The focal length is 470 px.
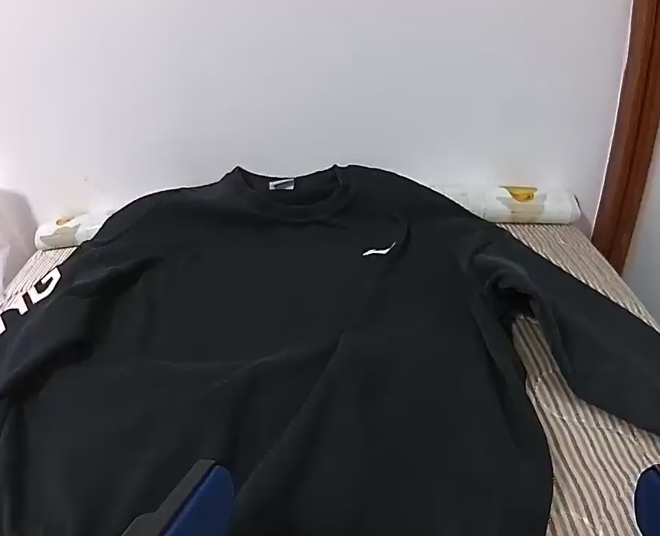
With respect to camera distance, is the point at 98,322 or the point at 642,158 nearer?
the point at 98,322

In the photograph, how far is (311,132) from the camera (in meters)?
0.678

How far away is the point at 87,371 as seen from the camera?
1.470ft

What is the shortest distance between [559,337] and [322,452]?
24.5cm

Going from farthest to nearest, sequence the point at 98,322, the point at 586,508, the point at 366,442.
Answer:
the point at 98,322
the point at 366,442
the point at 586,508

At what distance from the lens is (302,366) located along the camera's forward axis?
42.7 cm

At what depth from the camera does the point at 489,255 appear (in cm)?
50.7

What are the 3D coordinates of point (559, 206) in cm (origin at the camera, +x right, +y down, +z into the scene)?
(33.4, -9.8, 65.2)

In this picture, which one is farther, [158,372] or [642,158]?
[642,158]

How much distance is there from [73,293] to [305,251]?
0.305 meters

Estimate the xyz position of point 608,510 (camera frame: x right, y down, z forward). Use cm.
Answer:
(19.1, 17.1, 26.5)

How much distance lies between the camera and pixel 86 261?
618 mm

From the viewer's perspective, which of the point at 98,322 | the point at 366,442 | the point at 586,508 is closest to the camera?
the point at 586,508

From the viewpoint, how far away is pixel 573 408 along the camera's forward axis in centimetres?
35.3

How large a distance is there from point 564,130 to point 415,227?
0.933 feet

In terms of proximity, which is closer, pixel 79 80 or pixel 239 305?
pixel 239 305

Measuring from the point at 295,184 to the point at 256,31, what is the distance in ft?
0.758

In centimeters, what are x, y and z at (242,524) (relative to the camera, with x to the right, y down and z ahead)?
(-6.4, 16.3, 28.0)

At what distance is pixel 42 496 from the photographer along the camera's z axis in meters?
0.323

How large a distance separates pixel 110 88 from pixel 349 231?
436 mm

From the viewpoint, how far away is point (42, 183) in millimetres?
718

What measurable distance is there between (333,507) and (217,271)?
14.41 inches

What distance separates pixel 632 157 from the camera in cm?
61.2
